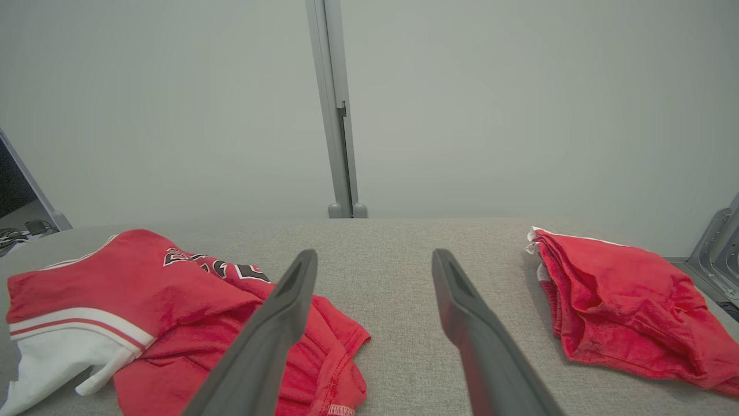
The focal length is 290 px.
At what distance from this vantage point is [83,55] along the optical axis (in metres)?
0.67

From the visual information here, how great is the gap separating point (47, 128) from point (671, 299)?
1382 millimetres

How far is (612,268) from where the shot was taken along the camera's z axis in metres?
0.26

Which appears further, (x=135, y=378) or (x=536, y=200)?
(x=536, y=200)

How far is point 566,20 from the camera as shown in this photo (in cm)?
53.5

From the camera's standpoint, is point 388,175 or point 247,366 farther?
point 388,175

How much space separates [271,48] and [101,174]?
683mm

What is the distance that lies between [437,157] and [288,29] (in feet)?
1.44

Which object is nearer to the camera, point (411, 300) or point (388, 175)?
point (411, 300)

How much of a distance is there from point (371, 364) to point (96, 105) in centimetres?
99.3

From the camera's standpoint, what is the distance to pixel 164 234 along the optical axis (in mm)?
474

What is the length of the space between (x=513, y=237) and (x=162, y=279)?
0.42m

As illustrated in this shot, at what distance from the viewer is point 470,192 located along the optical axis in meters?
0.75

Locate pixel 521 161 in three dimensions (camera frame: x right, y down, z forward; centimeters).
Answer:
(37.6, -16.6, 69.0)

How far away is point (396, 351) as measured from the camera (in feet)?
0.81

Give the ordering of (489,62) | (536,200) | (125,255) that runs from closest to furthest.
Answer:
(125,255) < (489,62) < (536,200)

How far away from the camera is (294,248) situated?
397mm

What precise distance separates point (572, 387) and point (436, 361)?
0.347 ft

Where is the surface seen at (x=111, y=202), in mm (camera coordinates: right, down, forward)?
(-835, -87, 907)

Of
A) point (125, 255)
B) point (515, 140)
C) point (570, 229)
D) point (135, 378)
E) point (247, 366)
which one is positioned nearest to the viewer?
point (247, 366)

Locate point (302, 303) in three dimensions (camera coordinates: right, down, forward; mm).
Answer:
(-19, 22, 83)

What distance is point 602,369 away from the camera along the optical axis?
0.23 meters

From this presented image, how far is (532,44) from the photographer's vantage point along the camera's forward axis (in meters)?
0.56
